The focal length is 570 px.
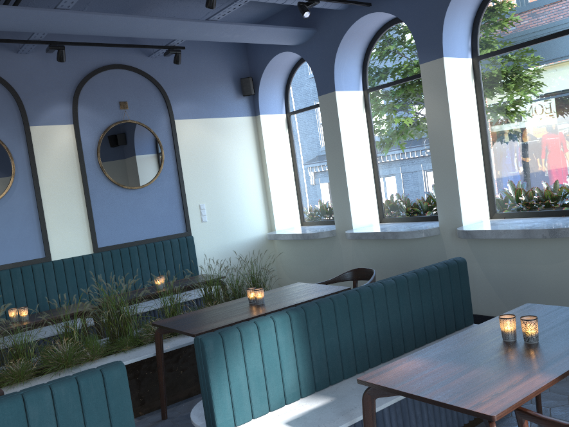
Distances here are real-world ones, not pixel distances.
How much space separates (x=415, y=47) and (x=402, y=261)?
7.97 feet

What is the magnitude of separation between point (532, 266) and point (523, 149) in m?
1.20

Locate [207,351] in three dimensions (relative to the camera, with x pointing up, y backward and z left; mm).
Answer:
(-691, -2854, 383)

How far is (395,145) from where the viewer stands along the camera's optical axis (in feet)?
22.6

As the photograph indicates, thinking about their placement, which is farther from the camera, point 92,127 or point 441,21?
point 92,127

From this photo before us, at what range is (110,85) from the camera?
699 cm

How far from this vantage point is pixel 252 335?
9.89 ft

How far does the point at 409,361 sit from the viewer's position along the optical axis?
268cm

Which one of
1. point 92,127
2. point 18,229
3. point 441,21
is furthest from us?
point 92,127

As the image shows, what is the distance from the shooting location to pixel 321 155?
7981 millimetres

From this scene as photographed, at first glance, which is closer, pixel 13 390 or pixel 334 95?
pixel 13 390

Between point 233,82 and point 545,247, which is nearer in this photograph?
point 545,247

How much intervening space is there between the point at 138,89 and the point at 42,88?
45.5 inches

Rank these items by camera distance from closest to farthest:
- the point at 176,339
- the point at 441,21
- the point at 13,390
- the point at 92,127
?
the point at 13,390 < the point at 176,339 < the point at 441,21 < the point at 92,127

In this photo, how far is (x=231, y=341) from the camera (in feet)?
9.63

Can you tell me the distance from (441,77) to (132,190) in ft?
12.7

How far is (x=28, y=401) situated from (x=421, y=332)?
2460mm

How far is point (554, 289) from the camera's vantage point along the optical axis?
5.02m

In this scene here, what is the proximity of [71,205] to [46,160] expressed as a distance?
58 cm

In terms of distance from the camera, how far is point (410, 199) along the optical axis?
6.82m

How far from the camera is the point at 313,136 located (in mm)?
8065

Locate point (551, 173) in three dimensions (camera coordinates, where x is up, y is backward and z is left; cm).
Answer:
(38, -540, -254)

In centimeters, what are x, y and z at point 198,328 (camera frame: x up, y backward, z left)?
(-79, -391, 59)
